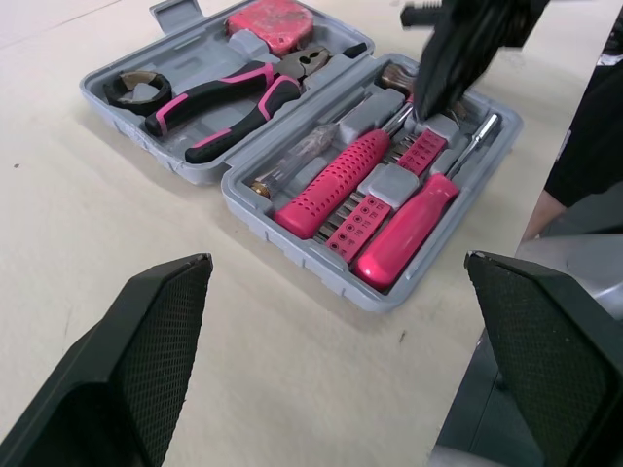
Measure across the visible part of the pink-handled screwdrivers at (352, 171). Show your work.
Physical span ≈ 2.1 cm
Edge pixels: (338, 156), (361, 180)
Span in pixels = √((361 − 338)² + (180 − 156)²) = 33 px
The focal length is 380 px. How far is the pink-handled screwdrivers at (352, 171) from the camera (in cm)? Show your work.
Depth = focal length × physical span / span in pixels = 380 × 2.1 / 33 = 24.2 cm
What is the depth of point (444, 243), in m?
0.211
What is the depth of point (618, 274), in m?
0.301
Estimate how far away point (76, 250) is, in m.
0.201
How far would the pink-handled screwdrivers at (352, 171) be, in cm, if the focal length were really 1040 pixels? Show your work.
Depth = focal length × physical span / span in pixels = 1040 × 2.1 / 33 = 66.2 cm
